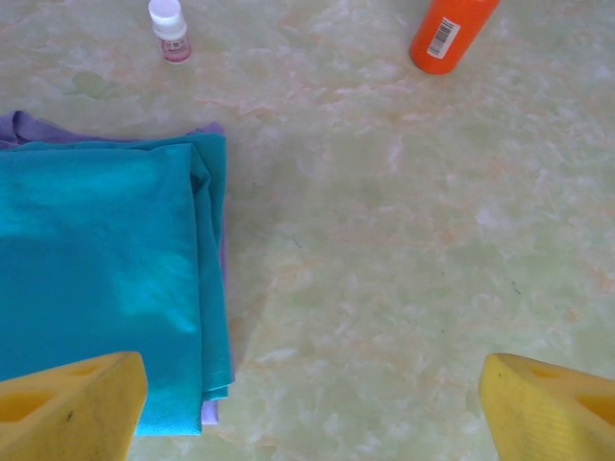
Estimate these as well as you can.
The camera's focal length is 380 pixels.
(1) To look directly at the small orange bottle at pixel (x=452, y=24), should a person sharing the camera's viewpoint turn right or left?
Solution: right
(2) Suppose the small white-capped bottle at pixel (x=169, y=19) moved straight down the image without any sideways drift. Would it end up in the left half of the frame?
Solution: yes
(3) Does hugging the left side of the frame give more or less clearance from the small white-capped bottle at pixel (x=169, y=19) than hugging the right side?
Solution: less
